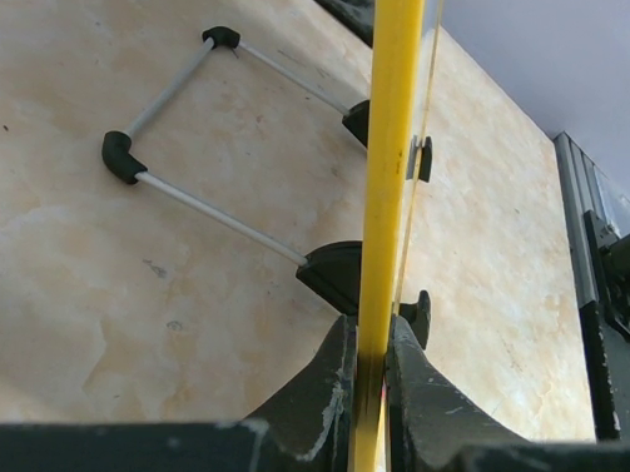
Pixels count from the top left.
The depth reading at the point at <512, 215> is 497 millimetres.
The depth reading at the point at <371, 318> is 104 millimetres.
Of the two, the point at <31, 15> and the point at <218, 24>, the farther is the point at <218, 24>.
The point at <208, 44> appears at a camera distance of 340 millimetres.
